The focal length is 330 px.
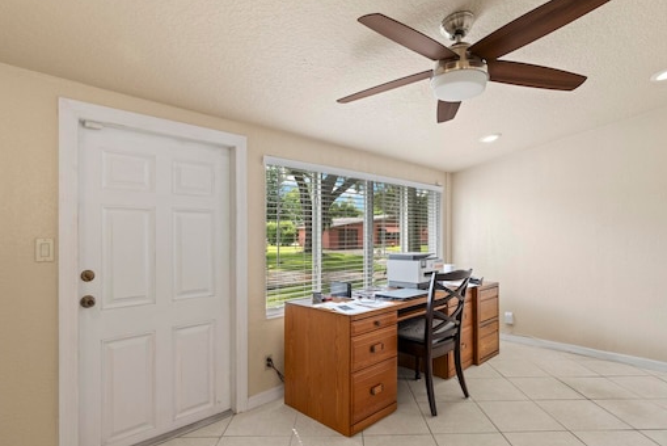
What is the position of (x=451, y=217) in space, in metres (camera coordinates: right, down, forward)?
(1.65, -0.07, 4.53)

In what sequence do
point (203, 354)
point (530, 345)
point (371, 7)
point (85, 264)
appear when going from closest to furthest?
point (371, 7), point (85, 264), point (203, 354), point (530, 345)

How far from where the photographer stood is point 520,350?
348cm

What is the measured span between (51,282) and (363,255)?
2.42m

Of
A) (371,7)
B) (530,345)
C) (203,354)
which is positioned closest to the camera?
(371,7)

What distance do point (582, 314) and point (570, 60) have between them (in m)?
2.62

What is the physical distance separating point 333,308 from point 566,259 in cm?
283

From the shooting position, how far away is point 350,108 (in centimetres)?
242

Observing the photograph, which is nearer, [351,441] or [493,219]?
[351,441]

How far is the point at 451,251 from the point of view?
4501mm

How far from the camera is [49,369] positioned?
1.71m

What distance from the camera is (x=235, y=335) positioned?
2.37 meters

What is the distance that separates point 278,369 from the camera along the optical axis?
2556mm

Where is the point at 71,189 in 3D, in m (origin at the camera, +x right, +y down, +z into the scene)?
(-1.37, -0.17, 1.80)

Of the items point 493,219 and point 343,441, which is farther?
point 493,219

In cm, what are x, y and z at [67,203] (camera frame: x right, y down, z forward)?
(-138, -9, 179)

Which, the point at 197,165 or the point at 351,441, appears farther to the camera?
the point at 197,165

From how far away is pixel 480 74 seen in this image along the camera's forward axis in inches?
56.0

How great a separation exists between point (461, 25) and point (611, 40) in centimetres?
101

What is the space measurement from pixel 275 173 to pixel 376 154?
126 centimetres

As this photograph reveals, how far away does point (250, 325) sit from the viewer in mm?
2435

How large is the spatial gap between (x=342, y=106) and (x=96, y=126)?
4.88 feet

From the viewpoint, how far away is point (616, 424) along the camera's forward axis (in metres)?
2.05
